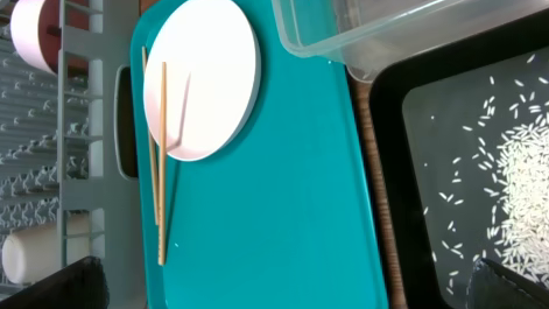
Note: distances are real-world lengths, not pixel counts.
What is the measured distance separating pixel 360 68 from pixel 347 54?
0.038 metres

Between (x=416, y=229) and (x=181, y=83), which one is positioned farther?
(x=181, y=83)

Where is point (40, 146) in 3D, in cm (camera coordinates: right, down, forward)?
(-38.1, -1.4, 62.4)

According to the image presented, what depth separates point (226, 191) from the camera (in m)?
0.406

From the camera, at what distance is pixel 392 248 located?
0.291m

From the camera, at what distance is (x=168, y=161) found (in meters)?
0.471

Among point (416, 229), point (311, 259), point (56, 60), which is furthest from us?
point (56, 60)

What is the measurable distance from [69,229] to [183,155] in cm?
15.8

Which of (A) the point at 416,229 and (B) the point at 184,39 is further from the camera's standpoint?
(B) the point at 184,39

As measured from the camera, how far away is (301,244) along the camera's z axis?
34.3 cm

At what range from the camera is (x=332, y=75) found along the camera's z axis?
1.100 ft

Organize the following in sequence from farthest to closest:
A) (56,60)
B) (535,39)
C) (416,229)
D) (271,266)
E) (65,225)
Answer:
1. (56,60)
2. (65,225)
3. (271,266)
4. (416,229)
5. (535,39)

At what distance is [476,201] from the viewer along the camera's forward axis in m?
0.256

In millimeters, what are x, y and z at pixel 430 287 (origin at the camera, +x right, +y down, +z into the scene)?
(111, 94, 268)

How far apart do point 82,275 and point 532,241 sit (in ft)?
0.838

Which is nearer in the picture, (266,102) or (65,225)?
(266,102)

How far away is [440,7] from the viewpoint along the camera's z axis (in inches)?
7.31

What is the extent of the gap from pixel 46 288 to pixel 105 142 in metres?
0.436

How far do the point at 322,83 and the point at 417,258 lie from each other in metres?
0.167

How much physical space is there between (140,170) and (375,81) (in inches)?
13.36

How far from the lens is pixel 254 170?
15.10 inches

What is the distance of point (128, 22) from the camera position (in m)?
0.525

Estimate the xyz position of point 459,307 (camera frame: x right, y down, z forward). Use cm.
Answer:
(12.8, 10.6, 26.1)
